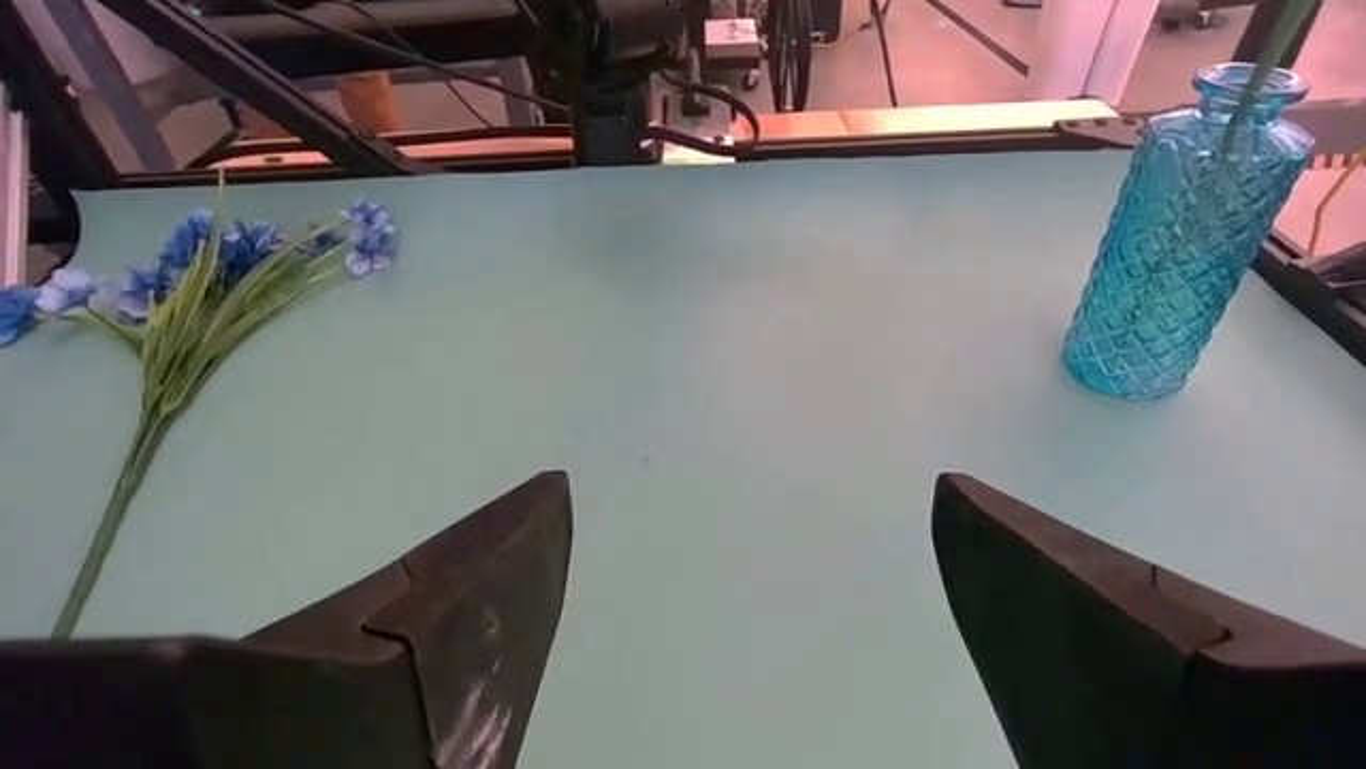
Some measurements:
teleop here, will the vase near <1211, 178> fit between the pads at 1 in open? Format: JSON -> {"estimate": false}
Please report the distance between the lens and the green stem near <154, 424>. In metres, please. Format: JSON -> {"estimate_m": 0.328}
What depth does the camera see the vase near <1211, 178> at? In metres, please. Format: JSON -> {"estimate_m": 0.252}
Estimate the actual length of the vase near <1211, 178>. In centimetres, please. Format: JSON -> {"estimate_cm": 11.9}
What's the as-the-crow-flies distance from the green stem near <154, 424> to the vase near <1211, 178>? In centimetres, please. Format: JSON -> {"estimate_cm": 46.4}
